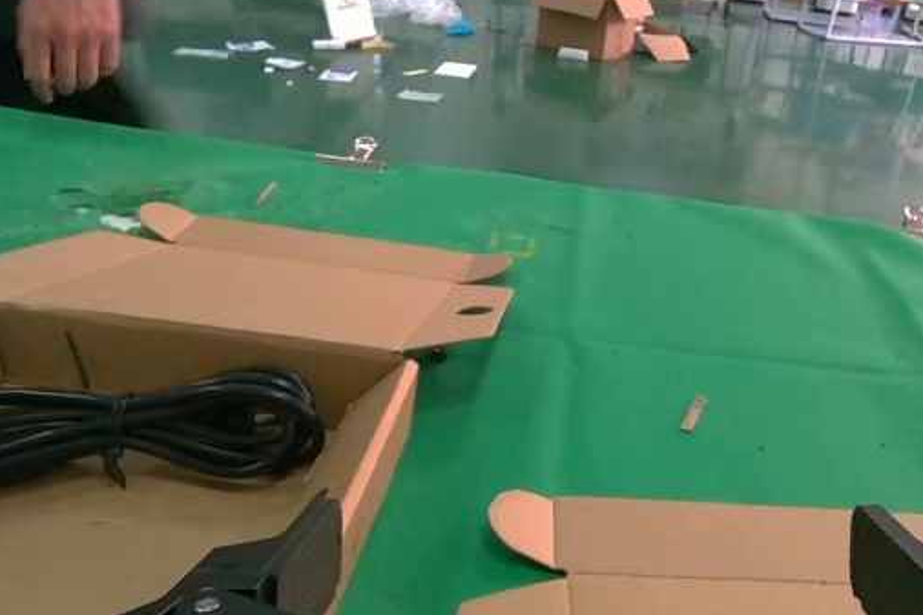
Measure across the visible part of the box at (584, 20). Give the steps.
Physical size: about 57.1 cm
Edge pixels: (539, 15), (637, 27)
Size in pixels = sqrt((637 - 539)^2 + (27 - 15)^2) = 99 px
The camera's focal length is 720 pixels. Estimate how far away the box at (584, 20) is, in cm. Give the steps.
Depth = focal length * physical size / size in pixels = 720 * 57.1 / 99 = 415.3 cm
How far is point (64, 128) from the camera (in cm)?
75.0
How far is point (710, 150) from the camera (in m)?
3.002
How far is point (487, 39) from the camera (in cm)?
418.2
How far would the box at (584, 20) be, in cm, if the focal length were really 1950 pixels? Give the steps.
Depth = focal length * physical size / size in pixels = 1950 * 57.1 / 99 = 1124.7 cm
